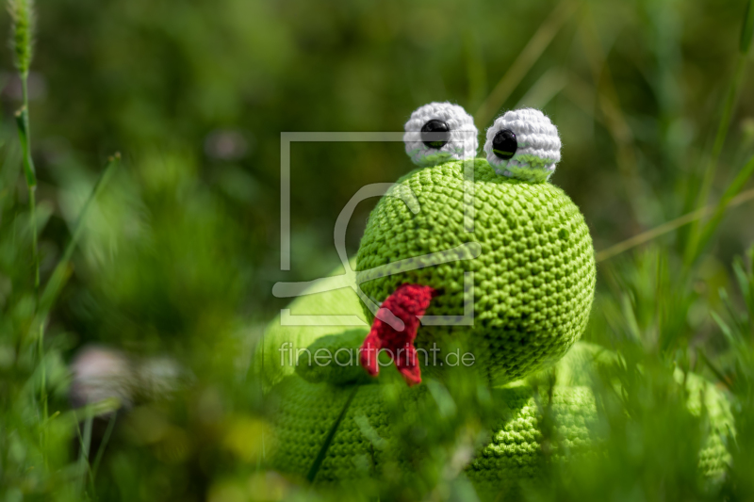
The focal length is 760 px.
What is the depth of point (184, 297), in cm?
30.8
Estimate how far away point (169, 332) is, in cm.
31.7
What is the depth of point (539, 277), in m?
0.259
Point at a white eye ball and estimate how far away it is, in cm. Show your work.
Position in the image: (523, 145)
Endpoints: (487, 129), (559, 161)
Apparent span = √((559 − 487)² + (161 − 129)²) = 79 px
True span ≈ 2.8 cm
Distance = focal length × true span ÷ apparent span = 760 × 2.8 ÷ 79 = 26.9 cm
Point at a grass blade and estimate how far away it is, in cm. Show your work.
Position in the image: (73, 240)
Endpoints: (41, 319), (115, 153)
Apparent span = √((115 − 41)² + (319 − 153)²) = 182 px
True span ≈ 7.3 cm
Distance = focal length × true span ÷ apparent span = 760 × 7.3 ÷ 182 = 30.5 cm
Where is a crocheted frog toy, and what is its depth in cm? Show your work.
Position in the image: (445, 302)
Endpoints: (320, 479), (558, 137)
Apparent span = √((558 − 320)² + (479 − 137)²) = 417 px
True span ≈ 14.7 cm
Distance = focal length × true span ÷ apparent span = 760 × 14.7 ÷ 417 = 26.8 cm
